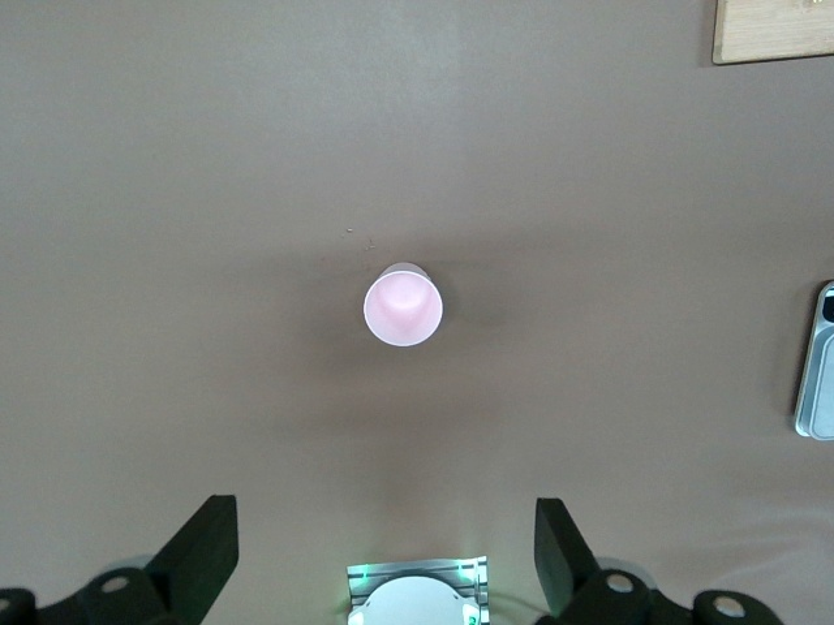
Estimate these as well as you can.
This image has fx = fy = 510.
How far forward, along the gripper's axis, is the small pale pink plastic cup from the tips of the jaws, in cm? Still 36.9 centimetres.
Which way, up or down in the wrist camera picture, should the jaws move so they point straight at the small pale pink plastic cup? Nudge it up.
